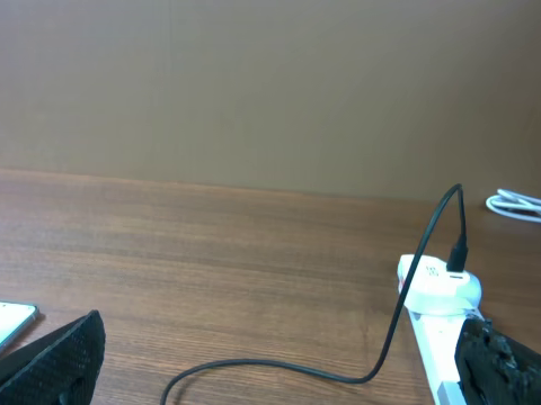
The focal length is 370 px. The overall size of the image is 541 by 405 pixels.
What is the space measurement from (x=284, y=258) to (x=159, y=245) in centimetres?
16.0

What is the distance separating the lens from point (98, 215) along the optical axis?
53.5 cm

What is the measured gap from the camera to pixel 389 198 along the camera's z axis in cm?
62.8

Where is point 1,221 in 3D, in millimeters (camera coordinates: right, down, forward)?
(-368, 25, 508)

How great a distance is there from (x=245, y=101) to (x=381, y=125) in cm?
22.0

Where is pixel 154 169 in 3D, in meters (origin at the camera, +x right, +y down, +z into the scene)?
(-0.203, -0.059, 0.650)

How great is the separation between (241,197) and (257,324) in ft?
0.95

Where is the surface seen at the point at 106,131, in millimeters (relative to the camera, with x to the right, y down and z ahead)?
(-278, -122, 627)

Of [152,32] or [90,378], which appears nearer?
[90,378]

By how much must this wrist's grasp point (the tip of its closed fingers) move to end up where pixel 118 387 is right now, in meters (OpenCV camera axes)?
(-0.120, 0.110, 0.191)

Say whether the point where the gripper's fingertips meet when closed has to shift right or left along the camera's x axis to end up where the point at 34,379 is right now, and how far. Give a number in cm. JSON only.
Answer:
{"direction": "left", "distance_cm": 4.7}

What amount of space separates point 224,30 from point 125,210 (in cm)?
30.4

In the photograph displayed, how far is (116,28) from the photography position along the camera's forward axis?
55.3 centimetres

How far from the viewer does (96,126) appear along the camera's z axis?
626 millimetres

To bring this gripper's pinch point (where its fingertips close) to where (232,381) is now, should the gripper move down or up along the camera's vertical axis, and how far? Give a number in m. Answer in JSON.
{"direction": "down", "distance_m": 0.110}

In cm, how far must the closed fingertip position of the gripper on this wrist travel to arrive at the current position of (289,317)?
27.7

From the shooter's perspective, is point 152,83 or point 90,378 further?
point 152,83

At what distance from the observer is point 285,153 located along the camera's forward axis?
2.009 ft

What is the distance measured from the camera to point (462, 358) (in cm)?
9.1

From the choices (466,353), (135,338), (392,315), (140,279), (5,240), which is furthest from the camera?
(5,240)

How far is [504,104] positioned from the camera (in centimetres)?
54.0

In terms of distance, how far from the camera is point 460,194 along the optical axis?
1.951ft

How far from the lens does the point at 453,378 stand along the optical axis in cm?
27.3

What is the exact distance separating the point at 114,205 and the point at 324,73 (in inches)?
14.86

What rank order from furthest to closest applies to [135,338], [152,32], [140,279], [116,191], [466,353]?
[116,191] > [152,32] > [140,279] > [135,338] > [466,353]

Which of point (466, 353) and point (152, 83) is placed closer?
point (466, 353)

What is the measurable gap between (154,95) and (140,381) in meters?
0.44
